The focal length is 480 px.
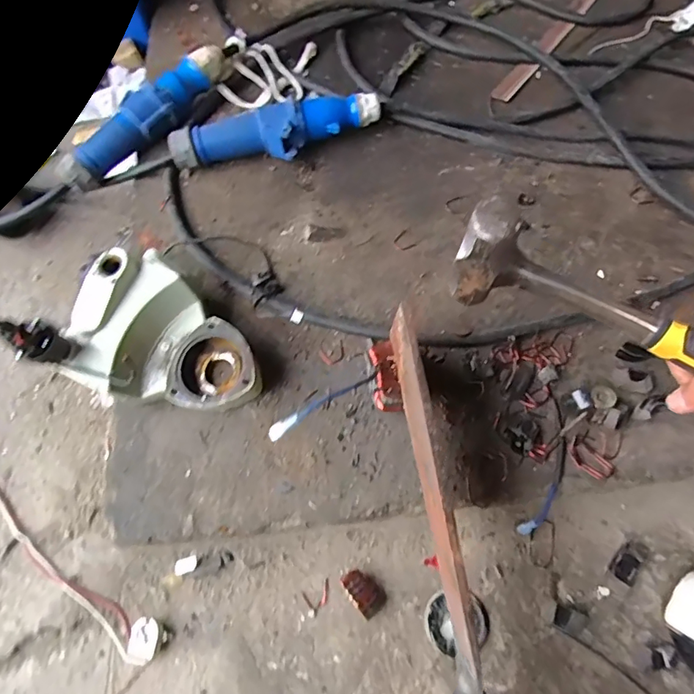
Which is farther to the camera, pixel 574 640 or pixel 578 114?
pixel 578 114

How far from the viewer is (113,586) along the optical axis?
0.432 metres

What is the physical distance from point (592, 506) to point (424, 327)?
0.746 ft

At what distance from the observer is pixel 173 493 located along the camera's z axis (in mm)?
416

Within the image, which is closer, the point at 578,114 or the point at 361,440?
the point at 361,440

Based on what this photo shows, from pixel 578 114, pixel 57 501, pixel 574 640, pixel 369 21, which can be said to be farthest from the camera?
pixel 369 21

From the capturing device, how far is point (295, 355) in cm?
46.7

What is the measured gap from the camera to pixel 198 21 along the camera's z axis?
28.03 inches

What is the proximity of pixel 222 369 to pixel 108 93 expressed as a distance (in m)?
0.532

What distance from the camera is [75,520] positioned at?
458 millimetres

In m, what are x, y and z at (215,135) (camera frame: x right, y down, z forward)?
(-0.149, -0.239, 0.543)

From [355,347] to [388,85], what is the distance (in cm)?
36.9

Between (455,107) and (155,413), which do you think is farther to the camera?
(455,107)

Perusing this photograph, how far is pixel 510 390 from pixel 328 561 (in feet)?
0.741

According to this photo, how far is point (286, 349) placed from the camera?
1.542 feet

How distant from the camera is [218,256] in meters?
0.524

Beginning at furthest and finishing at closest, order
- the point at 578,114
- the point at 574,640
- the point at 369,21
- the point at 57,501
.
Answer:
1. the point at 369,21
2. the point at 578,114
3. the point at 57,501
4. the point at 574,640

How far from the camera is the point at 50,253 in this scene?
612 mm

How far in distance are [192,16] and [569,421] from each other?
76.3cm

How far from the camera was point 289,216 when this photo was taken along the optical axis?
0.542 meters

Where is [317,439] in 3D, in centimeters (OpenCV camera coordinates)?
(-2.7, 8.3, 43.1)

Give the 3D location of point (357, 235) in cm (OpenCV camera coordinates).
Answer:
(1.2, -12.2, 52.4)
